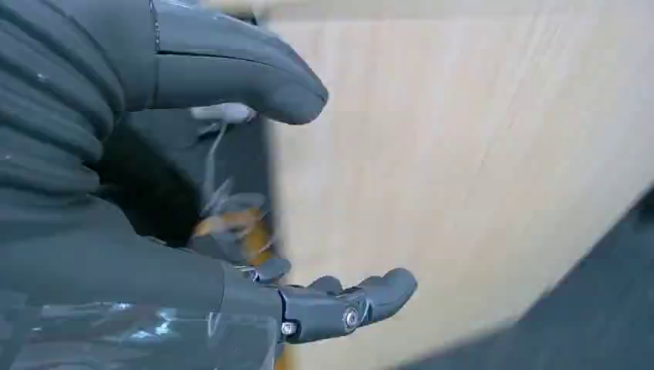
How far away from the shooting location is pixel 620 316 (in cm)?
88.4

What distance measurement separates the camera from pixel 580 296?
3.002 feet

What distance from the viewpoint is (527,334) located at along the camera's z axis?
814mm

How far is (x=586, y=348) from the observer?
806mm

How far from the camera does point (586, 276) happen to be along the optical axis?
0.968 meters

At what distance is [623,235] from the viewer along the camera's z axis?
1.113 m

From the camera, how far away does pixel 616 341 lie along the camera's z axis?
83.2cm

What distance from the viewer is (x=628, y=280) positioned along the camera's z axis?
973 mm
